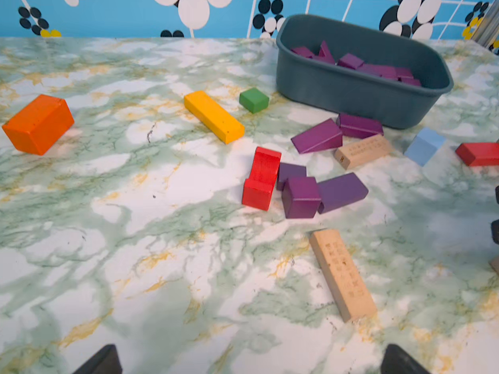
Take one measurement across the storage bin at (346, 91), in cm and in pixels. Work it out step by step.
True span ~ 21.2 cm
Opposite edges: (278, 50), (442, 95)
Span in the image = sqrt((442 - 278)**2 + (95 - 50)**2) = 170 px
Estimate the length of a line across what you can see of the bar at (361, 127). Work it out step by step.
True span ~ 6.0 cm
Opposite edges: (338, 123), (383, 132)
Span in the image = sqrt((383 - 338)**2 + (132 - 123)**2) = 46 px
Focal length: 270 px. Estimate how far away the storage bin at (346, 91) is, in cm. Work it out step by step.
Distance = focal length * true span / span in the image = 270 * 21.2 / 170 = 33.7 cm
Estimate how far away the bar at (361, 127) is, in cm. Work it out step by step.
Distance = focal length * true span / span in the image = 270 * 6.0 / 46 = 35.2 cm
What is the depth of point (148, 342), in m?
0.195
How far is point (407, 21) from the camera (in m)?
0.617
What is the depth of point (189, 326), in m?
0.205
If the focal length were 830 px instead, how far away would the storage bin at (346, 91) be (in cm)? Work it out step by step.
Distance = focal length * true span / span in the image = 830 * 21.2 / 170 = 103.5 cm
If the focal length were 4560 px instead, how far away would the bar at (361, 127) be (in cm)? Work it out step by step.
Distance = focal length * true span / span in the image = 4560 * 6.0 / 46 = 594.8 cm
